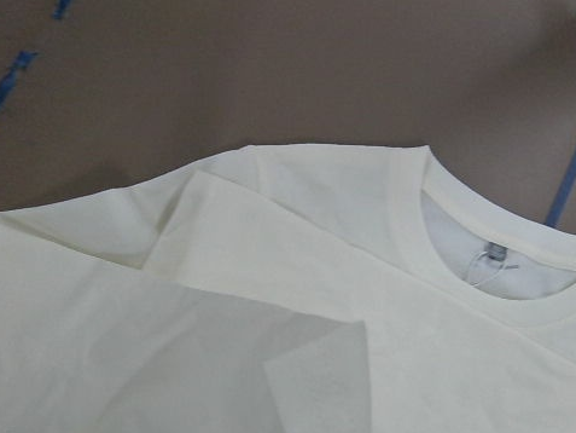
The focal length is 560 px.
<question>how far is it the surface at (565, 99) to the surface at (358, 410)
(in cm)</question>
<answer>Approx. 37.6 cm.</answer>
<question>Kindly provide the distance between the surface at (246, 420) and the surface at (156, 40). (in cm)</question>
<answer>Approx. 27.6 cm.</answer>
<question>The surface at (358, 410) further away than the surface at (565, 99)? (yes/no)</question>
<answer>No.</answer>
<question>Depth difference? the surface at (525, 417) vs. the surface at (246, 420). (in cm)</question>
<answer>Approx. 13.6 cm.</answer>
